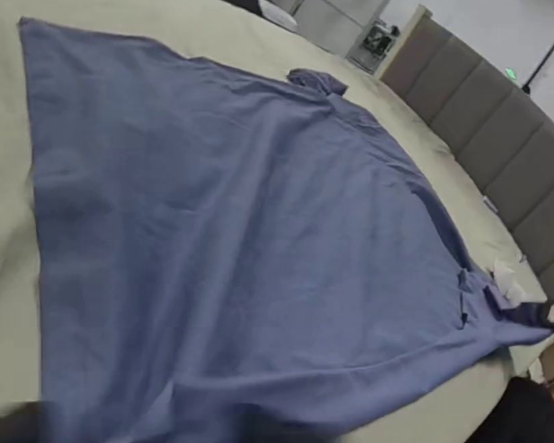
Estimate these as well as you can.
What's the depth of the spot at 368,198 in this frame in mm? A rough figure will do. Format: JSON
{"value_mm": 468}
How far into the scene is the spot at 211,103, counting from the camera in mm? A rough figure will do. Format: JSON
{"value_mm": 394}
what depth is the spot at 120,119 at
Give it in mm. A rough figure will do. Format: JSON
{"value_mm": 277}
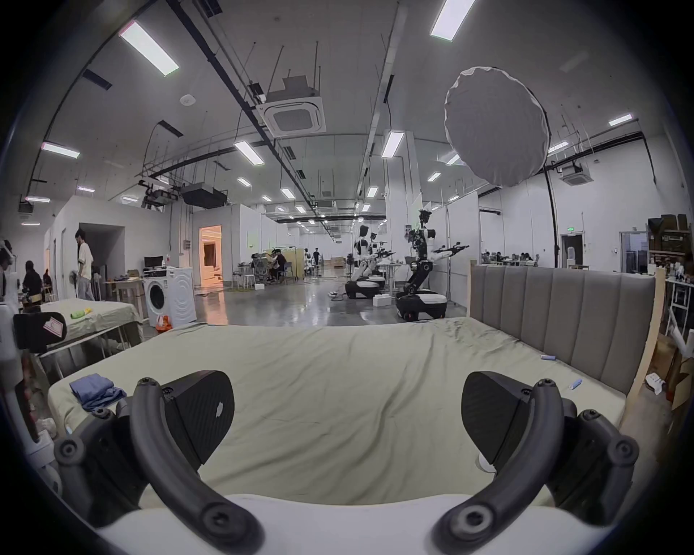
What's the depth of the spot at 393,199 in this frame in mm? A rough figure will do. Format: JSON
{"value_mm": 6190}
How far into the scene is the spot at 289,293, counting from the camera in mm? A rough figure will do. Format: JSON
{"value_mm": 5283}
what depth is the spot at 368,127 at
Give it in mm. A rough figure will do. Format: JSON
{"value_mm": 5346}
